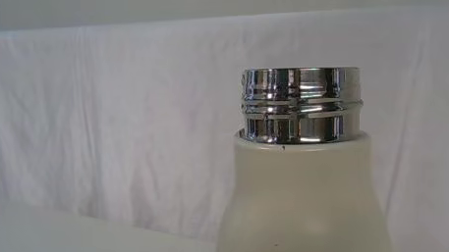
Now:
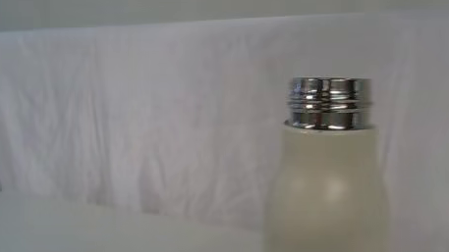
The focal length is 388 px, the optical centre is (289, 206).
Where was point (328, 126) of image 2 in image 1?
[298, 139]
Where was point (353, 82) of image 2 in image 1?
[331, 72]
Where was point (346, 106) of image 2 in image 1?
[323, 107]
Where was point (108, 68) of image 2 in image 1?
[99, 70]
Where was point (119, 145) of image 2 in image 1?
[110, 152]
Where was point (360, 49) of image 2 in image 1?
[368, 48]
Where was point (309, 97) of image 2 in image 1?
[269, 96]
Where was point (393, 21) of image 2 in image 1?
[406, 16]
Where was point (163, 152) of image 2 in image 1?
[156, 160]
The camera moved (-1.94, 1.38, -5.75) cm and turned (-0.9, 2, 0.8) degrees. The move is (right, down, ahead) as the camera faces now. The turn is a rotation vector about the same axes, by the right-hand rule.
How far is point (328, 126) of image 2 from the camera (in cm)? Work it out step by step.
Match in image 1: (298, 139)
Lens distortion: small
Corrected for the turn = (298, 139) rotated by (0.9, -2, -0.8) degrees = (283, 133)
Parallax in x = 283 - 328 = -45 px
Pixels from centre = 283 - 289 = -6 px
Depth = (focal length * move right - pixels from centre * move ahead) / parallax = (388 * (-1.94) - (-6) * (-5.75)) / (-45) = (-752.72 - 34.5) / (-45) = -787.22 / (-45) = 17.5 cm
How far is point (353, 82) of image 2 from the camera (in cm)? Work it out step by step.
Match in image 1: (331, 72)
Lens distortion: small
Corrected for the turn = (331, 72) rotated by (0.9, -2, -0.8) degrees = (316, 65)
Parallax in x = 316 - 353 = -37 px
Pixels from centre = 316 - 289 = 27 px
Depth = (focal length * move right - pixels from centre * move ahead) / parallax = (388 * (-1.94) - 27 * (-5.75)) / (-37) = (-752.72 - (-155.25)) / (-37) = -597.47 / (-37) = 16.1 cm
